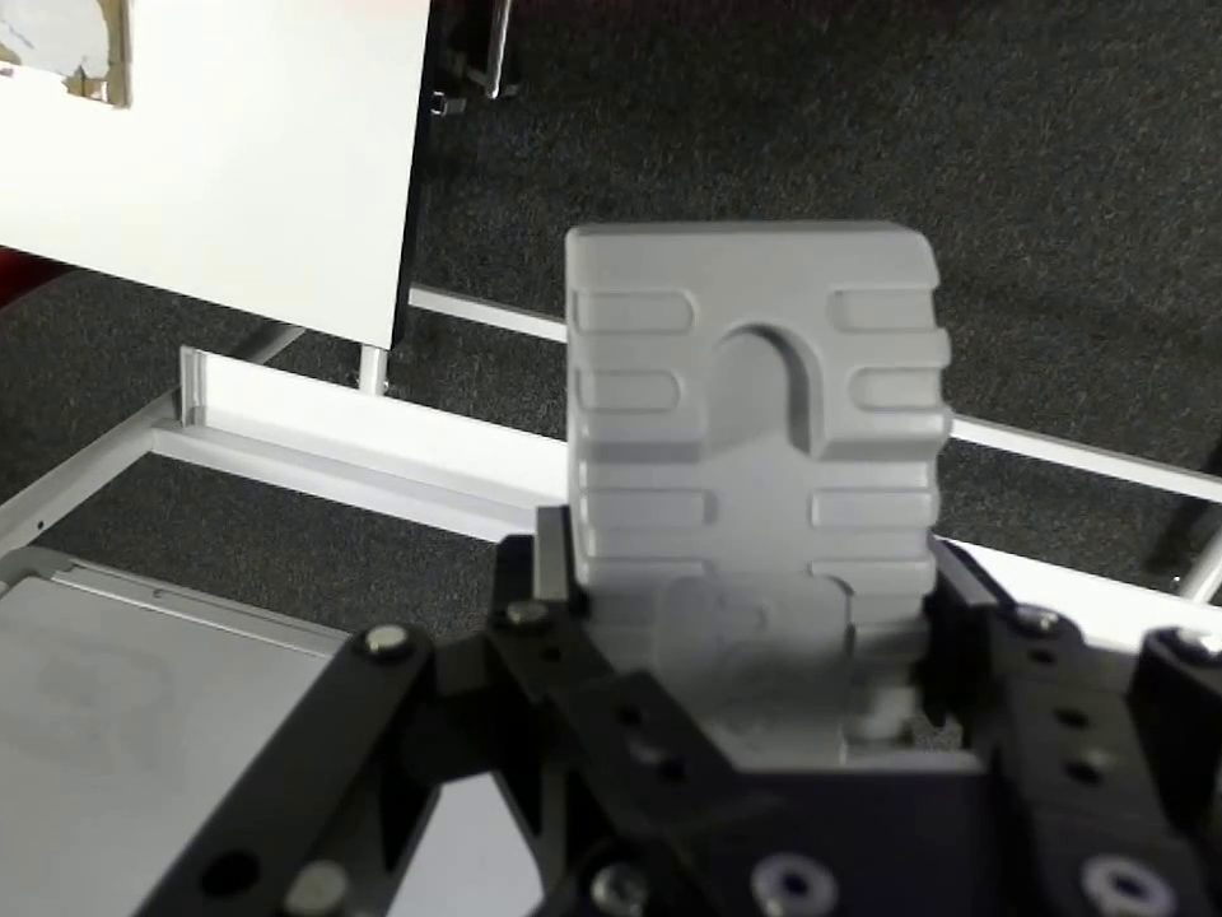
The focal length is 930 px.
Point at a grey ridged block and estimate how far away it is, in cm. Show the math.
Position in the image: (758, 345)
Endpoints: (570, 497), (937, 492)
Size in the image = √((937 - 570)² + (497 - 492)²) = 367 px
Actual size ≈ 5.4 cm
Depth = focal length · actual size / size in the image = 930 · 5.4 / 367 = 13.7 cm
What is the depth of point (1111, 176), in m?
1.230
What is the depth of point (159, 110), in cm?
58.6
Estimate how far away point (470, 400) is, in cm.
167.9
